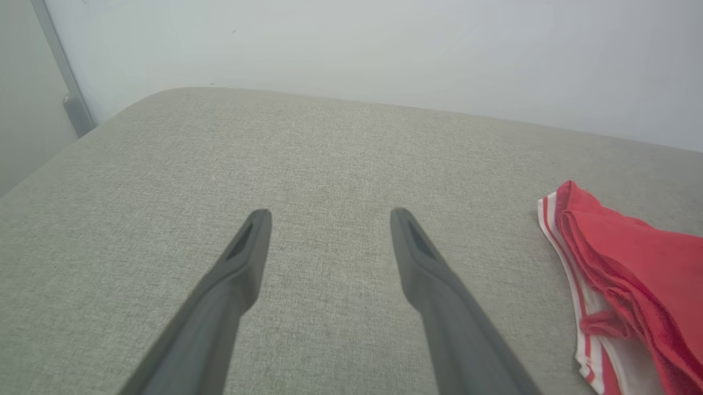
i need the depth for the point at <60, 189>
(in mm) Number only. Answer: 262
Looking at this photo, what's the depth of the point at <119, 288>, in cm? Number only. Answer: 19.6
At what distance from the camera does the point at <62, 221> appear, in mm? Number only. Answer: 232
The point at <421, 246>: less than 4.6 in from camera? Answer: Yes
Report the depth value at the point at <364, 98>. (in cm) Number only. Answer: 63.8
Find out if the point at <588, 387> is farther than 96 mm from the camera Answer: Yes
